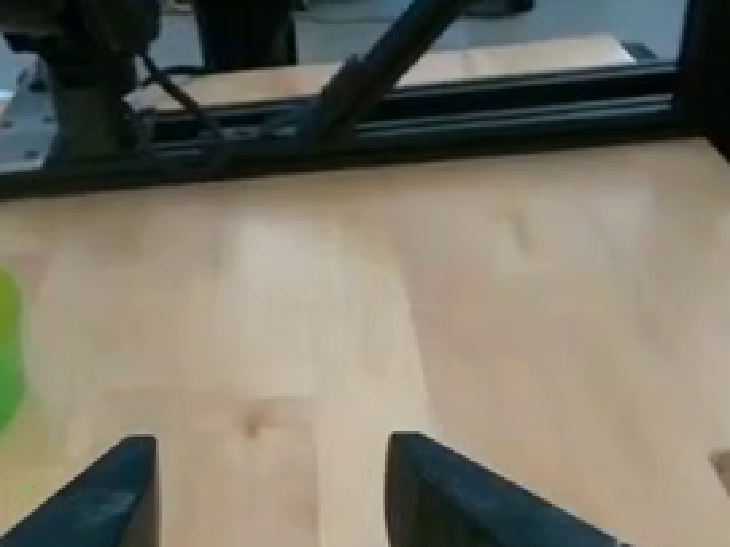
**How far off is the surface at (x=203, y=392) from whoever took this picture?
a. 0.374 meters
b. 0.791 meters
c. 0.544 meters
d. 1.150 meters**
a

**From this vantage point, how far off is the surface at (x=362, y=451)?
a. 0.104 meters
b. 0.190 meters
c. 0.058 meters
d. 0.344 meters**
d

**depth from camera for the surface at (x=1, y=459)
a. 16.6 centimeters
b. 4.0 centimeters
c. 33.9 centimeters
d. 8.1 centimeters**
c

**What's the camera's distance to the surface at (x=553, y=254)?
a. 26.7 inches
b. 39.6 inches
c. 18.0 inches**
c

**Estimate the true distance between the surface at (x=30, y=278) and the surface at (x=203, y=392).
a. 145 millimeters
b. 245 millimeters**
a

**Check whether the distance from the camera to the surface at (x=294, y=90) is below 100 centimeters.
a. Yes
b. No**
a

